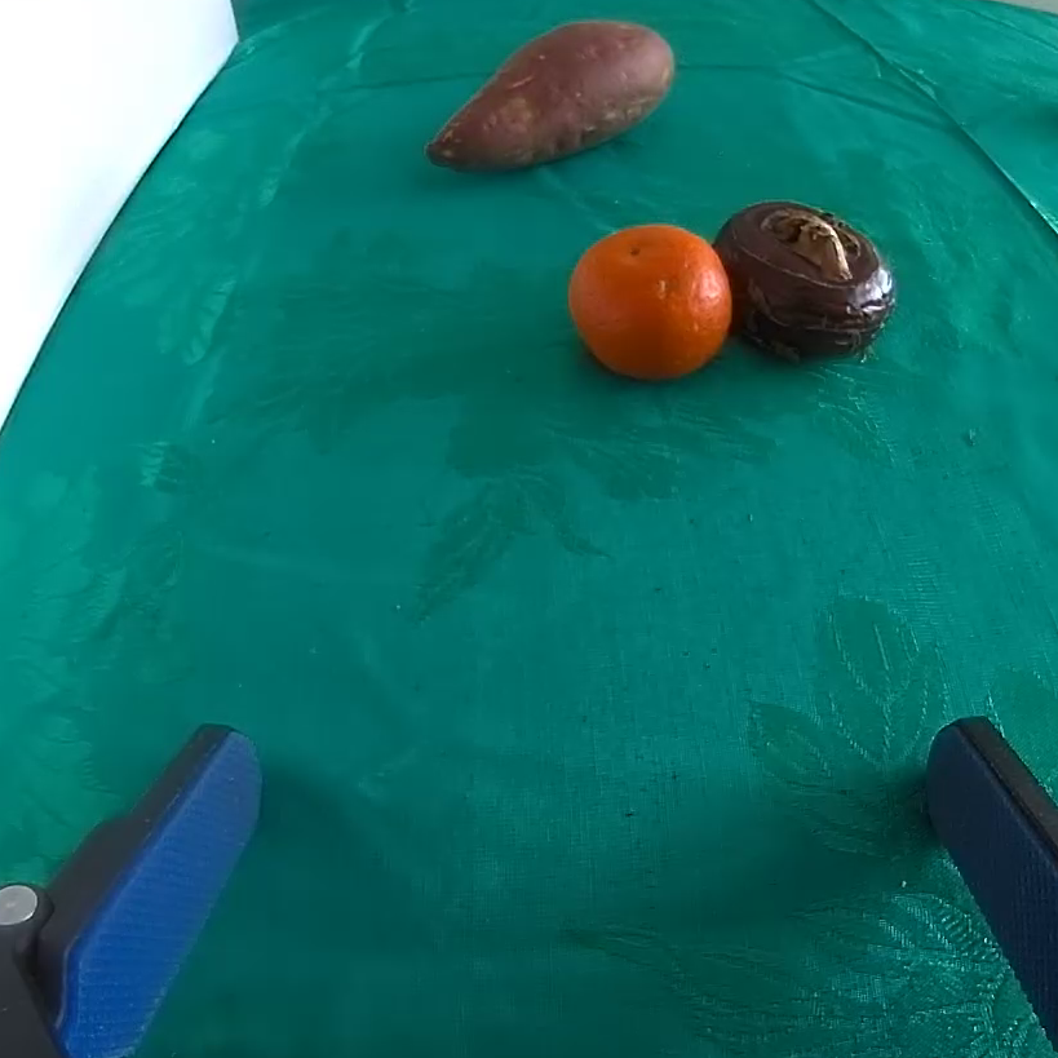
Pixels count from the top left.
Input: Could you tell me whether the brownish-orange round fruit @ column 651, row 305 would fit into a gap 2.9 inches wide?
Output: yes
Input: From the camera's point of view, is the dark brown fruit @ column 809, row 282 or the sweet potato farther away?
Output: the sweet potato
Input: Estimate the camera's range to the brownish-orange round fruit @ column 651, row 305.
Output: approximately 6.0 inches
